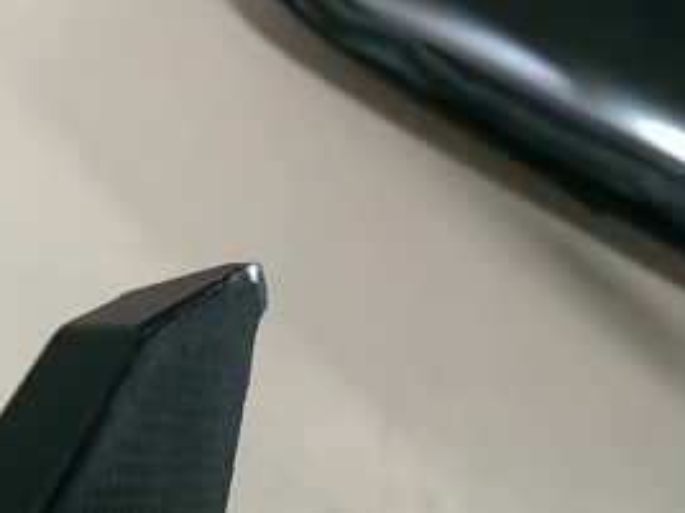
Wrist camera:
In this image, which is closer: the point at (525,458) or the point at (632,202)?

point at (525,458)

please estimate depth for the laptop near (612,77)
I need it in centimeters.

24.4

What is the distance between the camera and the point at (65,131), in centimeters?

24.8

